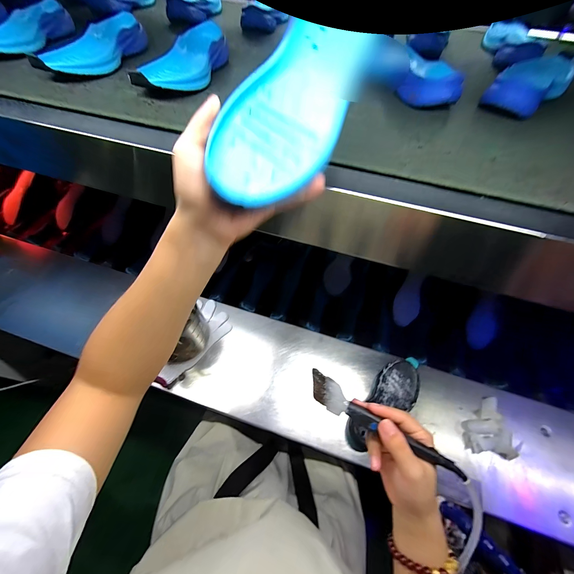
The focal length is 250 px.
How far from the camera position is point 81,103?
377 mm

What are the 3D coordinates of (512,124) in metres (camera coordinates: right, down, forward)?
(0.341, -0.246, 0.375)

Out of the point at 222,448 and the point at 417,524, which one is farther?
the point at 222,448

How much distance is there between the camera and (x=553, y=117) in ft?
1.276

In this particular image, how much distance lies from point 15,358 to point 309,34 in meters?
1.306

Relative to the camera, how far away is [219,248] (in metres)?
0.223

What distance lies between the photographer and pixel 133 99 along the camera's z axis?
0.382 metres

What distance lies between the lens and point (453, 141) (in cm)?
34.0

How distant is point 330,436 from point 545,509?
412 mm

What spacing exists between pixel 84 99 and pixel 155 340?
1.368 ft

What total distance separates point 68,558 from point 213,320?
0.470m

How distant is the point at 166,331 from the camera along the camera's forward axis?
239 mm

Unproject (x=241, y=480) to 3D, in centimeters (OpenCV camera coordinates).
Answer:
(-7.5, 31.5, 40.5)

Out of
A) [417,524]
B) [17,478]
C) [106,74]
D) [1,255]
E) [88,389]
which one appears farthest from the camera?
[1,255]

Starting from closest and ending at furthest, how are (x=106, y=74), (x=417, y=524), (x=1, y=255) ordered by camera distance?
(x=417, y=524), (x=106, y=74), (x=1, y=255)

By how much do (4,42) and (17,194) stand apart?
617 mm

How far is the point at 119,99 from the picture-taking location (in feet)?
1.253

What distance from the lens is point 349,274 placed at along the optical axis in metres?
0.694

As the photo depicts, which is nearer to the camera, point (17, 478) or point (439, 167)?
point (17, 478)

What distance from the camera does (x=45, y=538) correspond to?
151 mm

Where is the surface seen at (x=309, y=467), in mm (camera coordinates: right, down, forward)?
(48, 387, 533)

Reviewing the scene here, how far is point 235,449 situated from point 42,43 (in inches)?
36.17

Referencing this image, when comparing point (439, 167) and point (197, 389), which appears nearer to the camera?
point (439, 167)
